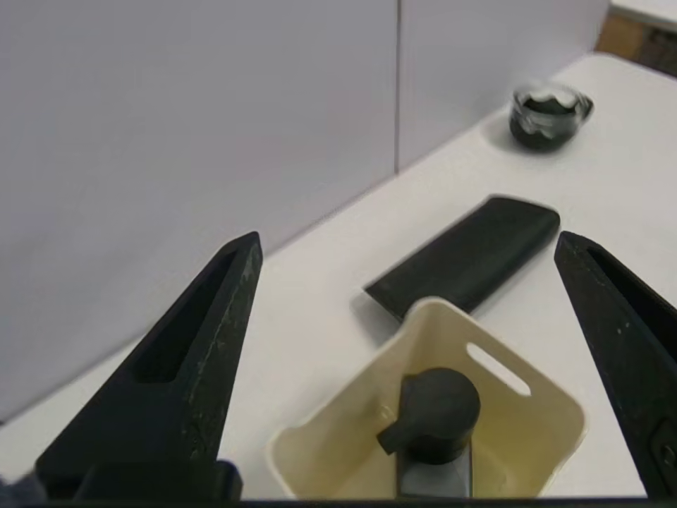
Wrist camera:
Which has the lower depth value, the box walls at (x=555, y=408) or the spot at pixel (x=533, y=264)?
the box walls at (x=555, y=408)
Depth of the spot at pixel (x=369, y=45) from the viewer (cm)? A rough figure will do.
around 37 cm
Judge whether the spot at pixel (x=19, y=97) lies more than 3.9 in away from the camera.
yes
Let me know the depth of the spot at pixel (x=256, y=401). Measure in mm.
around 347 mm
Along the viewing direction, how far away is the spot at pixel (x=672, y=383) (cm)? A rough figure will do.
around 7 cm
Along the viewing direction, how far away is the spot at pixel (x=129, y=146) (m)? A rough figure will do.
around 0.30 m
